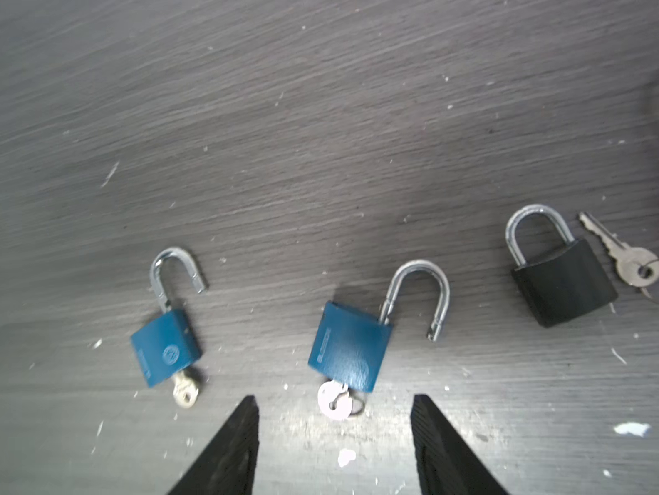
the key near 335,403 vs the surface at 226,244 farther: surface at 226,244
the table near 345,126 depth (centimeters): 16.3
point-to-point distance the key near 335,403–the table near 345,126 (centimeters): 14.7
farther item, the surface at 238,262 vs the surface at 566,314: surface at 238,262
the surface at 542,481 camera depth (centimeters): 13.1
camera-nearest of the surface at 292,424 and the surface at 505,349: surface at 505,349
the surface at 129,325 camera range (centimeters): 20.3
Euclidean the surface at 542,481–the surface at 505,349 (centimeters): 6.0
